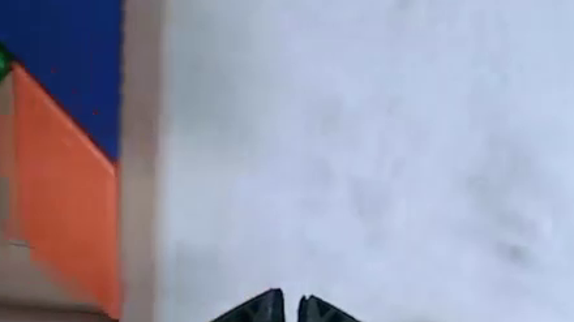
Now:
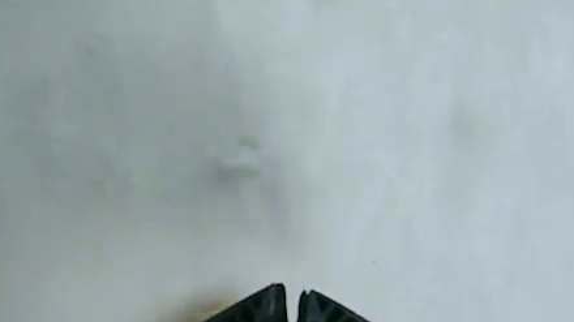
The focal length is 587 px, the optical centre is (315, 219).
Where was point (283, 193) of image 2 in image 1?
[512, 245]
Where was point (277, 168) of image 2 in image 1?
[514, 226]
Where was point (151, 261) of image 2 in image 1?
[382, 281]
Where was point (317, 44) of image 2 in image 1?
out of view
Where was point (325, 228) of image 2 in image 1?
[538, 276]
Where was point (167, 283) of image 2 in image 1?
[390, 298]
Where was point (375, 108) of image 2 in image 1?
out of view
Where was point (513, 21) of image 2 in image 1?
out of view
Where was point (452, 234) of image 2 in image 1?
out of view
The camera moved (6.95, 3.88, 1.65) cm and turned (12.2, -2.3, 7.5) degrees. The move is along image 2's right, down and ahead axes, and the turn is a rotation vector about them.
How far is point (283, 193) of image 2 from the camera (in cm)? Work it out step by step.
Same point in image 1: (512, 245)
Lens distortion: small
Without the rotation = (512, 245) rotated by (-12.2, 2.3, -7.5) degrees = (555, 345)
Disparity in x = 555 - 283 = 272 px
Pixels from centre = 555 - 315 = 240 px
Depth = (focal length * move right - pixels from centre * move ahead) / disparity = (587 * 6.95 - 240 * 1.65) / 272 = (4079.65 - 396) / 272 = 3683.65 / 272 = 13.5 cm
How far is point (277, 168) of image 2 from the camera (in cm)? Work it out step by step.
Same point in image 1: (514, 226)
Lens distortion: small
Without the rotation = (514, 226) rotated by (-12.2, 2.3, -7.5) degrees = (553, 325)
Disparity in x = 553 - 277 = 276 px
Pixels from centre = 553 - 315 = 238 px
Depth = (focal length * move right - pixels from centre * move ahead) / disparity = (587 * 6.95 - 238 * 1.65) / 276 = (4079.65 - 392.7) / 276 = 3686.95 / 276 = 13.4 cm
